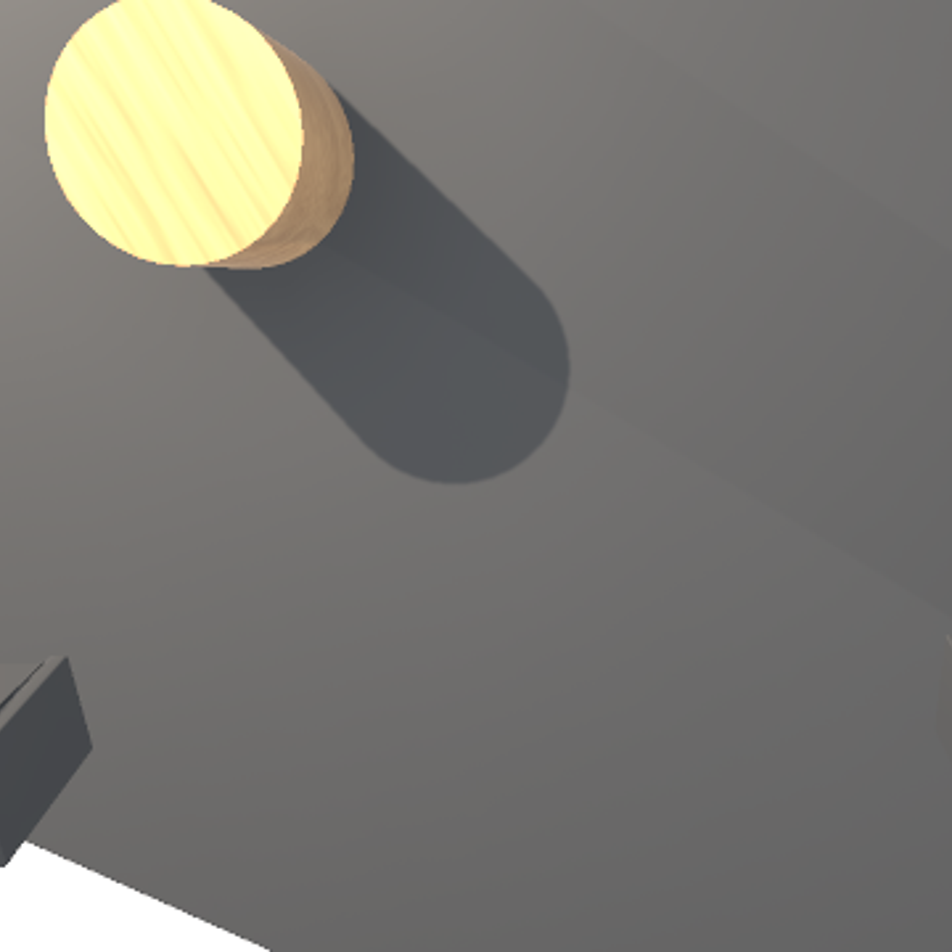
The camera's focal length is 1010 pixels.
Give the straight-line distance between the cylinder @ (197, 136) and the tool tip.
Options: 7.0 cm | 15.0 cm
15.0 cm
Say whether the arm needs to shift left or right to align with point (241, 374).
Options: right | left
left
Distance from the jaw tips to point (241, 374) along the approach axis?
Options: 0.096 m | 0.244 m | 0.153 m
0.153 m
